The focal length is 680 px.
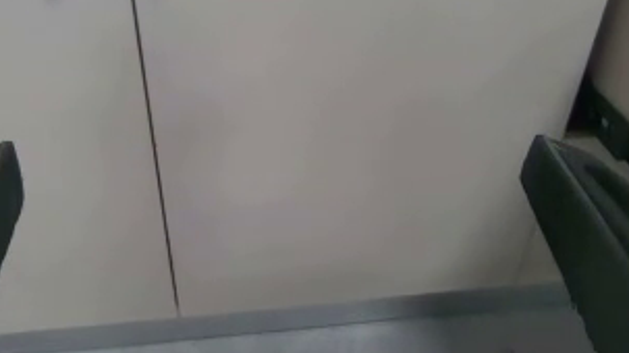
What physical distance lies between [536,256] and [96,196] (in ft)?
1.641

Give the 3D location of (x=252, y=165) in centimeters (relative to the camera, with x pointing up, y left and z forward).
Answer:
(1.1, 6.3, 65.7)

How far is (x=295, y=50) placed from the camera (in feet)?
1.933

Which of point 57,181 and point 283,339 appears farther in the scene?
point 283,339

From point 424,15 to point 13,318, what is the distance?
53.5 centimetres

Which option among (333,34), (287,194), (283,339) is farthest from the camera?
(283,339)

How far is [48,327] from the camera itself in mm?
740

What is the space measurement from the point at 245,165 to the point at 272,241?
0.111m

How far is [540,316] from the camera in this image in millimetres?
944

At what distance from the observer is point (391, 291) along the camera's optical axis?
0.813 metres

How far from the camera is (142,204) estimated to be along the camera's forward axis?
65.9 cm

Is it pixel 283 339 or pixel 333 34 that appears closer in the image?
pixel 333 34

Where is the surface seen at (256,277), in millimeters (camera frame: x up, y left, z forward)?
(-112, 67, 756)

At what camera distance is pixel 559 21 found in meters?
0.628

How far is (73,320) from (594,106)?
58.8 cm

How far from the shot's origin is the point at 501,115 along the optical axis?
2.228 ft

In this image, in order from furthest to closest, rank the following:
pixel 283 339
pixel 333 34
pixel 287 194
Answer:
pixel 283 339
pixel 287 194
pixel 333 34

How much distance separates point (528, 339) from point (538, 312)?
52 mm

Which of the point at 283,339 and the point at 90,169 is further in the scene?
the point at 283,339

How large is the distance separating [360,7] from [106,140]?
252 mm

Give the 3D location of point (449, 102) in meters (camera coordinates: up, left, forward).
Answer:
(0.068, -0.122, 0.658)

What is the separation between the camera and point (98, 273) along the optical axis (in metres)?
0.706

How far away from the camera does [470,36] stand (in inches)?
24.31
